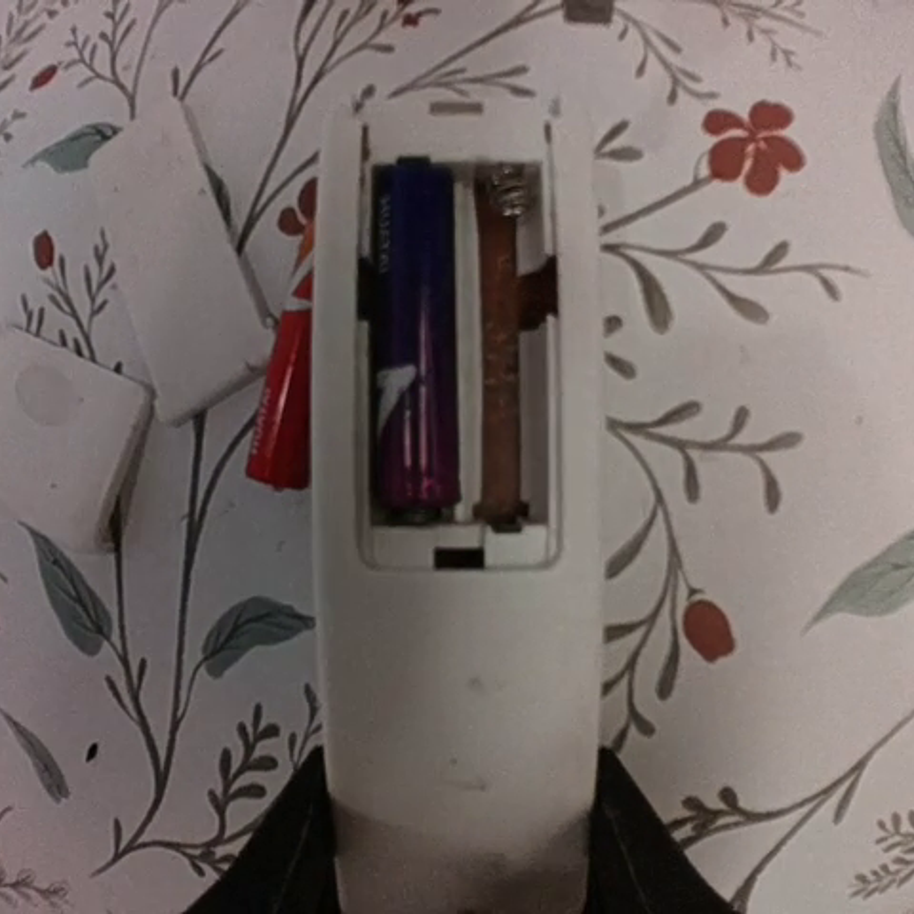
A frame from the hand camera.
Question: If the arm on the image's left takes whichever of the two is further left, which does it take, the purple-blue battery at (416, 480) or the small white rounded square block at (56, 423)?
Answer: the small white rounded square block

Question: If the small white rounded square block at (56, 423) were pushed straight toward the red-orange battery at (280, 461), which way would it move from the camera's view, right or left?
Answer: right

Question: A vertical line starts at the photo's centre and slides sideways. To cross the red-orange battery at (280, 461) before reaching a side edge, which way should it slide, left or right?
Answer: left

